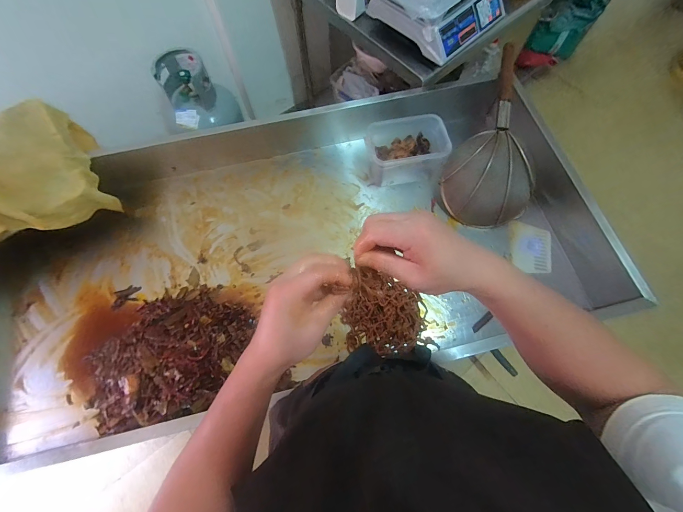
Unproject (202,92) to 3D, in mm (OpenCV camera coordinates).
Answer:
(-487, -571, 1036)

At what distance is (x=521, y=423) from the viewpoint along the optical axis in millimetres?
260

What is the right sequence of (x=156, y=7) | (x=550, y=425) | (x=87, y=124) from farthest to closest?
(x=87, y=124) → (x=156, y=7) → (x=550, y=425)

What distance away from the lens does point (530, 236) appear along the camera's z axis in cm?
85.2

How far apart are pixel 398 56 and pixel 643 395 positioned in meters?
1.021

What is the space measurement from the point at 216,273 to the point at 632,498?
878 millimetres

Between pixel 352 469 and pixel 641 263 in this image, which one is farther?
pixel 641 263

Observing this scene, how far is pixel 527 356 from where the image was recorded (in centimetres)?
32.8

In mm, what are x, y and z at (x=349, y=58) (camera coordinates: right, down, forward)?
(36, -934, 1399)

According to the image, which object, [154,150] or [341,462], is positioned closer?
[341,462]

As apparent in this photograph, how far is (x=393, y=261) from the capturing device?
0.283m

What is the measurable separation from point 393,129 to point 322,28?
2.591 ft

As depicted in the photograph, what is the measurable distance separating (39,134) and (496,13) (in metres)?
1.261

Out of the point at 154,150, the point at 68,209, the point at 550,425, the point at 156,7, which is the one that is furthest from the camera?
the point at 156,7

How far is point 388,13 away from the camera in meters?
0.851

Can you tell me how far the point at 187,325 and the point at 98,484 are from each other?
1038 millimetres

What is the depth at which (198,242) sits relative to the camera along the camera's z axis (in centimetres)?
88.6

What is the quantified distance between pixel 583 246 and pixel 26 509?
6.819 ft

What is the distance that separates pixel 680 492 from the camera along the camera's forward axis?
19.2cm

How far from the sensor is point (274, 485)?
231 millimetres

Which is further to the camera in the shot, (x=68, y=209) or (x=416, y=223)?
(x=68, y=209)

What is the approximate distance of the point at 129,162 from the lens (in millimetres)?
934

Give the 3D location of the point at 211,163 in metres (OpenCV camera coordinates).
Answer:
(-0.443, -0.315, 1.006)
